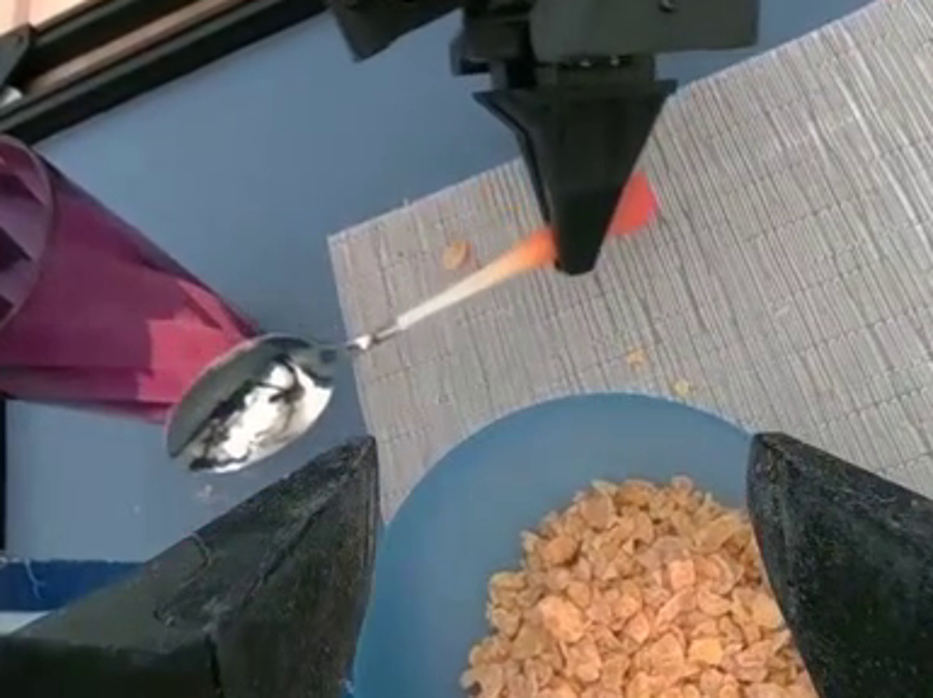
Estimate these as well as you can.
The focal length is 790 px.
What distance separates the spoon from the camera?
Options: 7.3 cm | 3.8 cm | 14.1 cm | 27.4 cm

27.4 cm

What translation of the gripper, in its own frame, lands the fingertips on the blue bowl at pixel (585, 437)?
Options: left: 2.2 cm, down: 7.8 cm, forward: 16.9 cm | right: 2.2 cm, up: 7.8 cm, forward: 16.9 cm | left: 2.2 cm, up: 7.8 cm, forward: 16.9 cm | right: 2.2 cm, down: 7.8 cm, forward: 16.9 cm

right: 2.2 cm, down: 7.8 cm, forward: 16.9 cm

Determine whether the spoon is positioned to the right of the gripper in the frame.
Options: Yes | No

No

